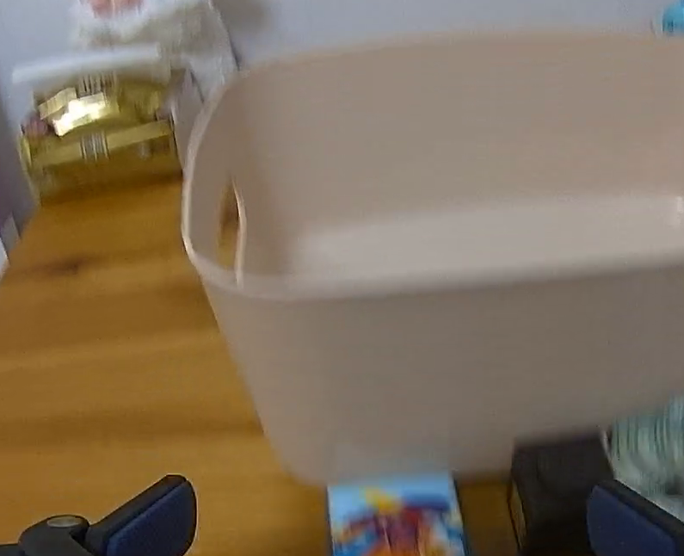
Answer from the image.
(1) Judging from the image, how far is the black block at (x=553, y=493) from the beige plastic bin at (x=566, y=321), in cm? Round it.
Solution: 6 cm
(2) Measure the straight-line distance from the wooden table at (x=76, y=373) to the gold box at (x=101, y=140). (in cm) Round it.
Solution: 21 cm
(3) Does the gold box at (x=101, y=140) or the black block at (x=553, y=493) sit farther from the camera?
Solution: the gold box
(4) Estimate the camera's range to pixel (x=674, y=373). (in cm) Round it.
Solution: 20 cm
